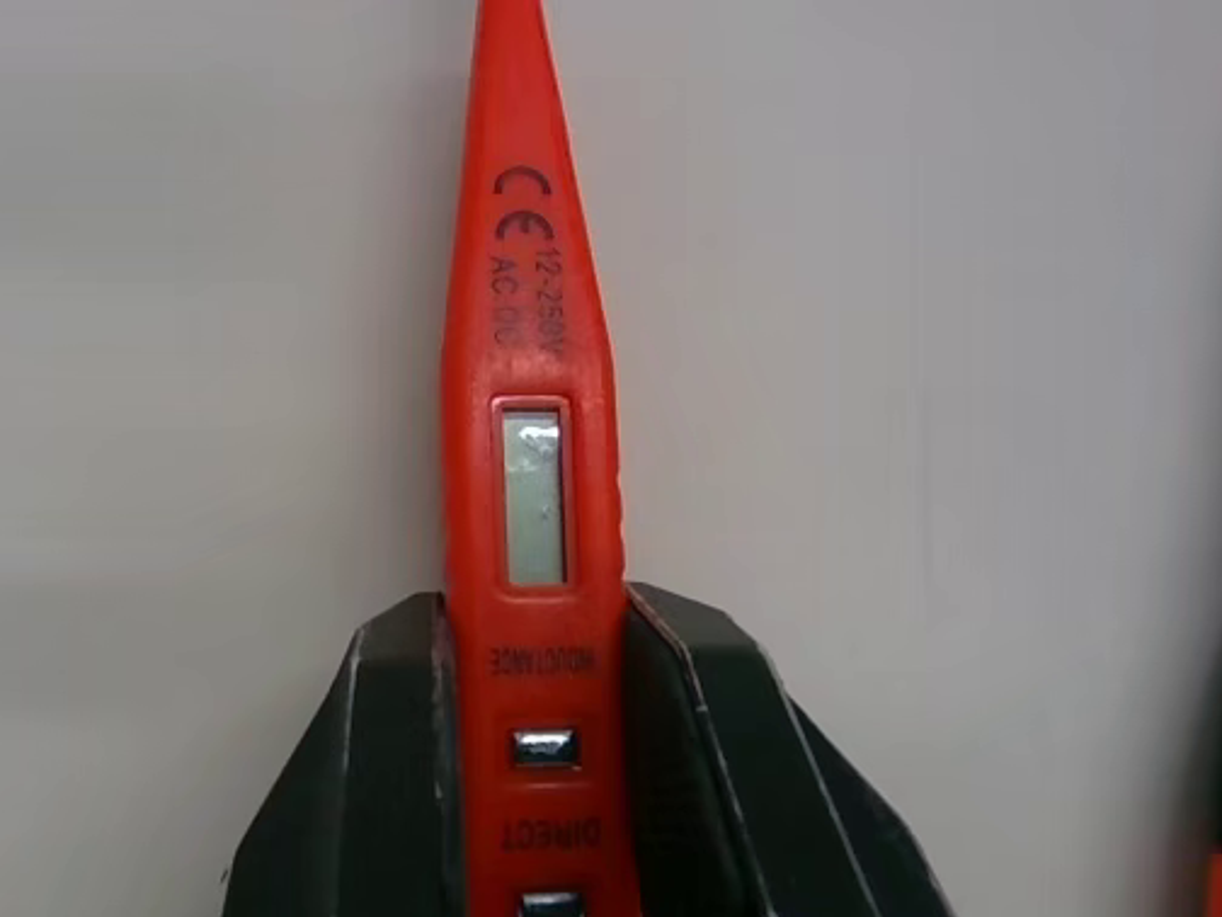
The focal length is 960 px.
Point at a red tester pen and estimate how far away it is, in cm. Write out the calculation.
Position in the image: (534, 483)
Opposite edges: (446, 498), (616, 490)
Span in the image = √((616 - 446)² + (498 - 490)²) = 170 px
Actual span ≈ 1.6 cm
Depth = focal length × actual span / span in the image = 960 × 1.6 / 170 = 9.0 cm
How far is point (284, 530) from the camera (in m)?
0.105
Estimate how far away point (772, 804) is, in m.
0.063
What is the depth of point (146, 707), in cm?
10.2
